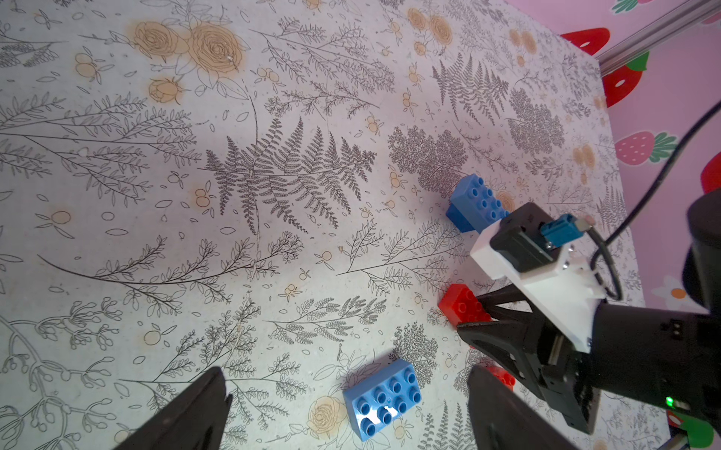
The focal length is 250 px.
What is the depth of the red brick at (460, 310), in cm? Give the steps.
Actual size ≈ 3.6 cm
Edges: (448, 320), (476, 299)
Size in pixels = √((476 − 448)² + (320 − 299)²) = 35 px
Depth = focal length × actual size / size in pixels = 250 × 3.6 / 35 = 25.7 cm
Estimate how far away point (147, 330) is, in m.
0.166
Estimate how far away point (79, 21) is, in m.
0.175
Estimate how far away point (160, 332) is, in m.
0.168
